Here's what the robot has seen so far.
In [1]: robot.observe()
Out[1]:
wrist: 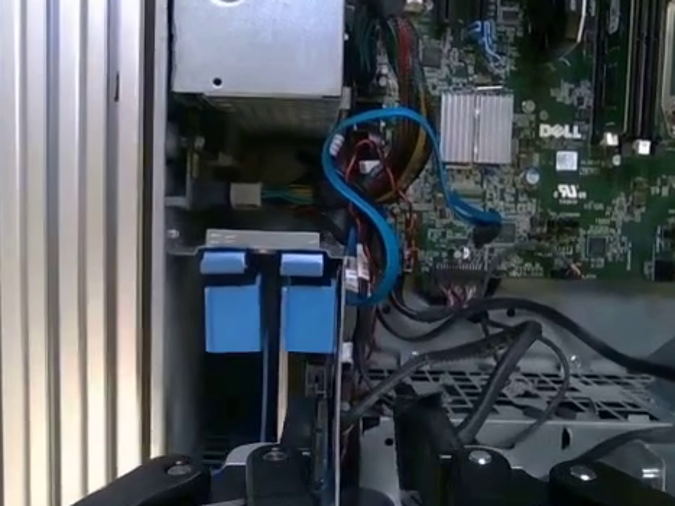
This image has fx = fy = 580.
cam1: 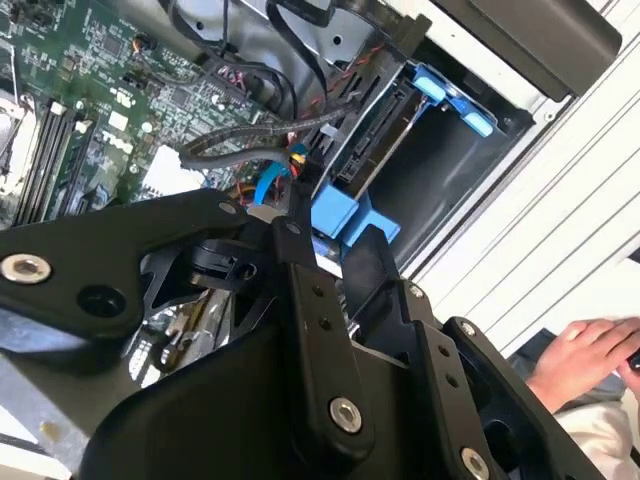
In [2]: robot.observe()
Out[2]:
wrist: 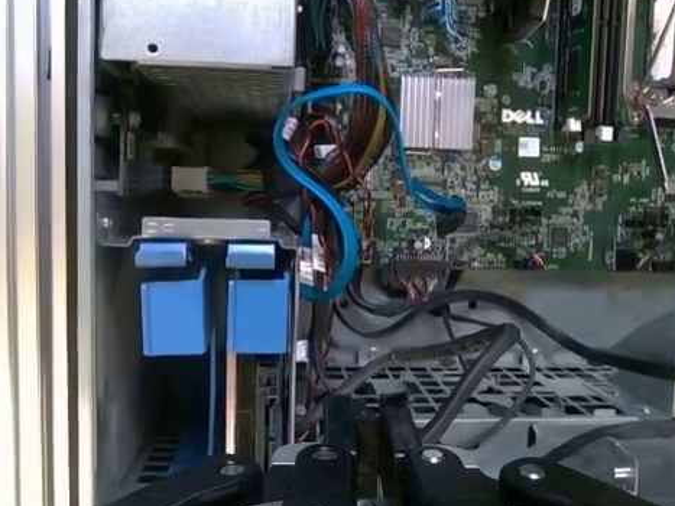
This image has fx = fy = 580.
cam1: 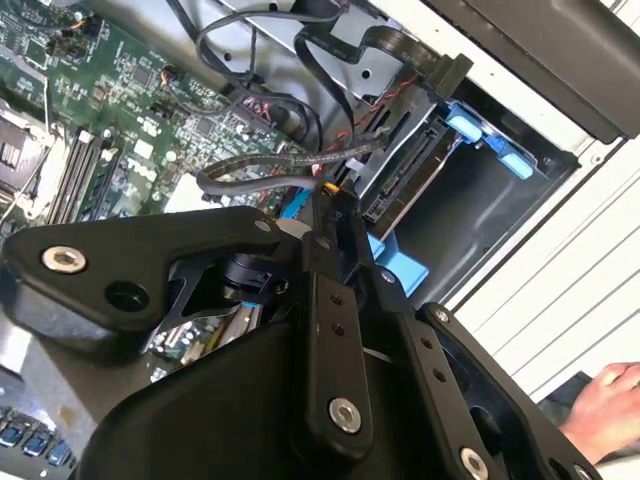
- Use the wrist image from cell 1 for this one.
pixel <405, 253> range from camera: 361 mm
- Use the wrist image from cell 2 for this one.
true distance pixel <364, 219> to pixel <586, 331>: 166 mm
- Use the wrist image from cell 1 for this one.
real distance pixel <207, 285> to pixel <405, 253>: 168 mm
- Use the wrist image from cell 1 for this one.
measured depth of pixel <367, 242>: 307 mm
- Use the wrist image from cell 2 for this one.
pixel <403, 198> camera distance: 342 mm
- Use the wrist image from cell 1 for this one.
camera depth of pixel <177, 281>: 226 mm
